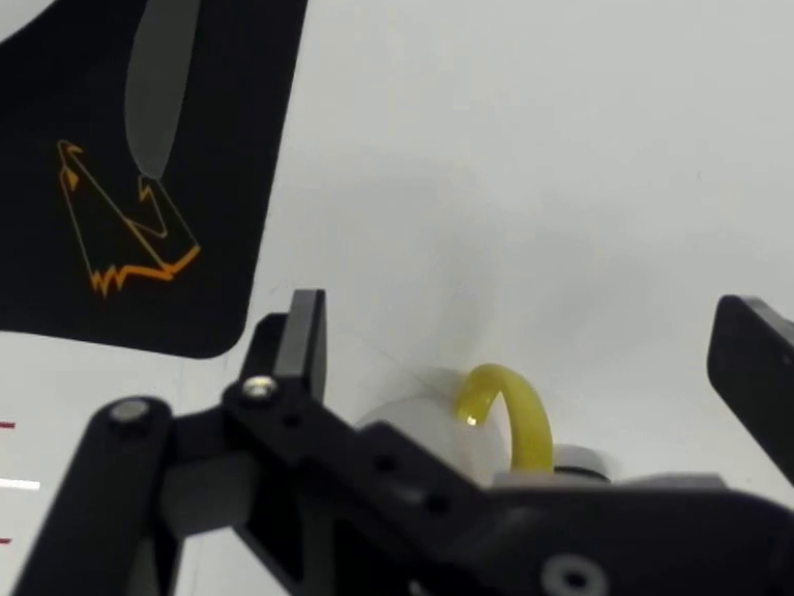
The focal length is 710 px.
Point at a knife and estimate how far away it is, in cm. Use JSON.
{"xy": [164, 36], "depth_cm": 25.5}
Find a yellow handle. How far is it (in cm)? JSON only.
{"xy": [491, 381], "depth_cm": 29.8}
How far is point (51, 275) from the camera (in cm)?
28.0
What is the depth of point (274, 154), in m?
0.273
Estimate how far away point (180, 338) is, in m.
0.294
